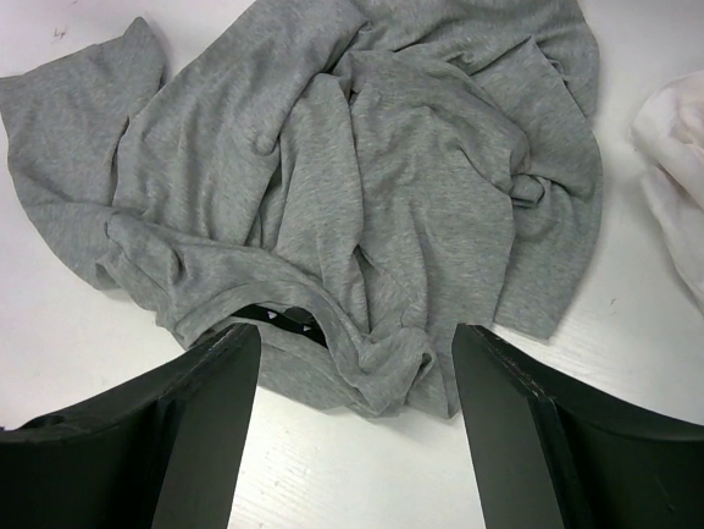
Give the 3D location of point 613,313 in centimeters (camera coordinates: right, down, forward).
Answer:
(18.9, 3.5, 34.3)

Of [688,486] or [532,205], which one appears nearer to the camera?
[688,486]

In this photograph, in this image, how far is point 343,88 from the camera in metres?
0.36

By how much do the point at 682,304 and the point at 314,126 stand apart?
29.6 centimetres

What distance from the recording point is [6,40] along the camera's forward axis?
0.50 metres

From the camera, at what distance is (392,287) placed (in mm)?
373

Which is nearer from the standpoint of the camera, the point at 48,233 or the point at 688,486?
the point at 688,486

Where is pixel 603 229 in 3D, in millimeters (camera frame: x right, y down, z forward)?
(186, -26, 353)

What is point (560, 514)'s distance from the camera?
0.229 ft

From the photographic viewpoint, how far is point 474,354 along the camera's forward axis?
0.404 feet

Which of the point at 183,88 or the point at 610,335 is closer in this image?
the point at 610,335

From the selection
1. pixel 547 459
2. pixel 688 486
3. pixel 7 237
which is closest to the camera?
pixel 688 486

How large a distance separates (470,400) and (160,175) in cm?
37.5

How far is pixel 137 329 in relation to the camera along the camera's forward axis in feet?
1.36

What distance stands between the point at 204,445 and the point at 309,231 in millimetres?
273

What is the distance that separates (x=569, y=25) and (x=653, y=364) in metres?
0.26

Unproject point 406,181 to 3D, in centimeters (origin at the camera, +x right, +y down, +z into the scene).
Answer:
(4.1, -6.2, 36.2)

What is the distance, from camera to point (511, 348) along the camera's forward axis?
114 millimetres

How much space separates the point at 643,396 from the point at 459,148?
216 millimetres

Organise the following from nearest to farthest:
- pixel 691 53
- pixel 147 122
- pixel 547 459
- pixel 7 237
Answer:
pixel 547 459 → pixel 691 53 → pixel 147 122 → pixel 7 237

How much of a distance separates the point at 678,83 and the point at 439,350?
25.7 cm

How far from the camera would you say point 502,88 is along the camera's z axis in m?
0.36

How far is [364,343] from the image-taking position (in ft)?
1.14
